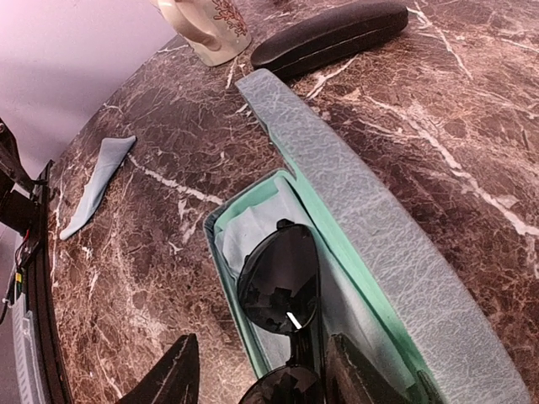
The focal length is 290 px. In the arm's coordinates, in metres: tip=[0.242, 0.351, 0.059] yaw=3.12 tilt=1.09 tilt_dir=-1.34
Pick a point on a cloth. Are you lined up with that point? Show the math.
Cloth: at (113, 151)
Going straight down, the gripper lands at: (288, 353)
Gap right in the image ≈ -0.226 m
Gap up in the image ≈ 0.227 m
Image right, in the arm's axes = (cos(yaw), sin(yaw)) = (cos(3.12), sin(3.12)) = (-1.000, 0.022)
Image up, in the arm's axes = (-sin(yaw), cos(yaw)) = (-0.022, -1.000)
Move = gap right · image right + gap up · image up = -0.226 · (-1.000, 0.022) + 0.227 · (-0.022, -1.000) = (0.221, -0.232) m
Target = tip + move = (0.242, 0.351) + (0.221, -0.232) = (0.463, 0.119) m
Length of the move = √(0.221² + (-0.232)²) = 0.320 m
Lined up (within 0.02 m)? 0.320 ≥ 0.02, so no
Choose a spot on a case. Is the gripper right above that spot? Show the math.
Case: at (442, 336)
Going straight down, the gripper lands at: (288, 353)
Gap right in the image ≈ 0.056 m
Gap up in the image ≈ -0.005 m (measured in the arm's xy plane; from this camera angle, the point appears above the landing spot)
Image right, in the arm's axes = (cos(yaw), sin(yaw)) = (cos(3.12), sin(3.12)) = (-1.000, 0.022)
Image up, in the arm's axes = (-sin(yaw), cos(yaw)) = (-0.022, -1.000)
Move = gap right · image right + gap up · image up = 0.056 · (-1.000, 0.022) + (-0.005) · (-0.022, -1.000) = (-0.056, 0.006) m
Target = tip + move = (0.242, 0.351) + (-0.056, 0.006) = (0.186, 0.357) m
Length of the move = √((-0.056)² + 0.006²) = 0.056 m
Lined up (within 0.02 m)? 0.056 ≥ 0.02, so no
